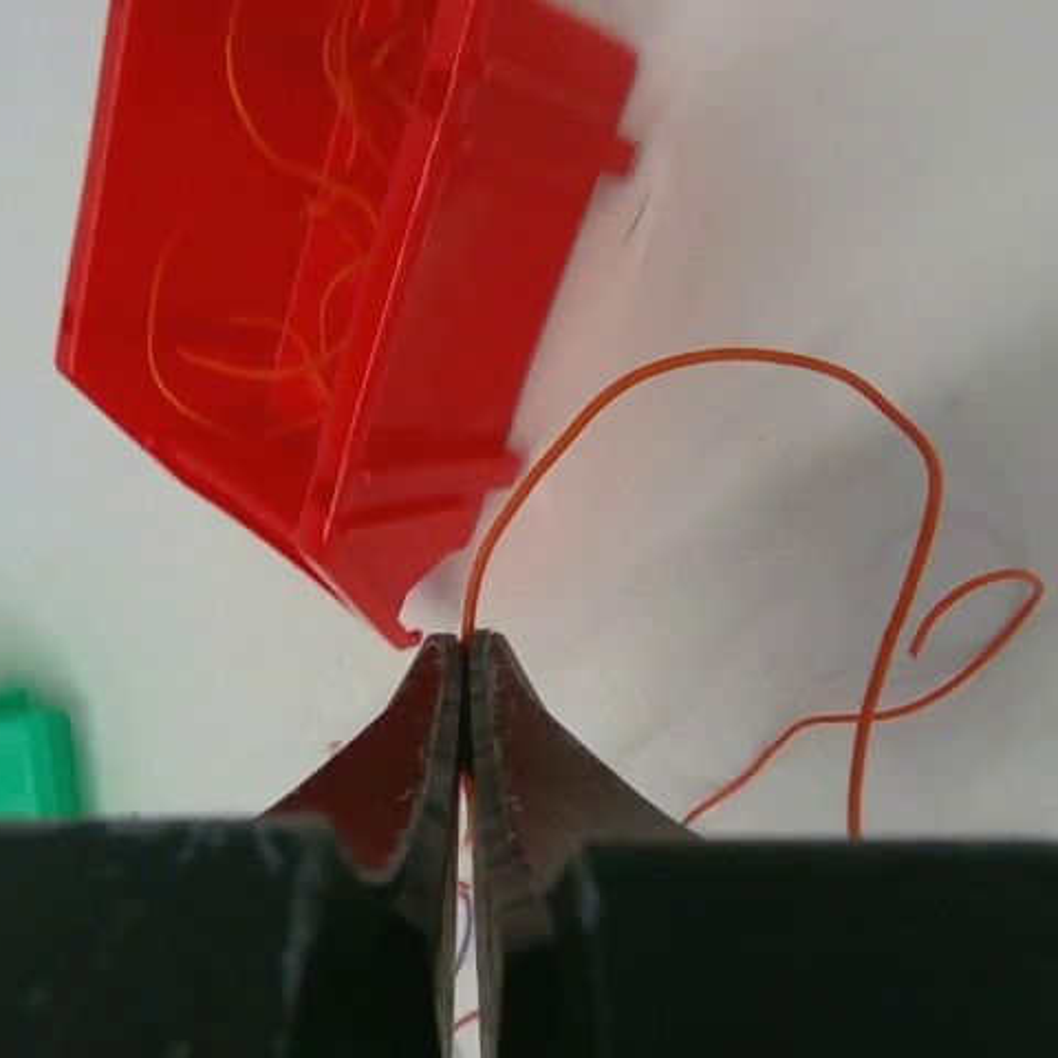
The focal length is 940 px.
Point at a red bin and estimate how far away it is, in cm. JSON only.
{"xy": [270, 265], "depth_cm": 30.4}
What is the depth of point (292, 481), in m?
0.303
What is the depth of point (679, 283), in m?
0.245
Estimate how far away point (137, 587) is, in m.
0.414
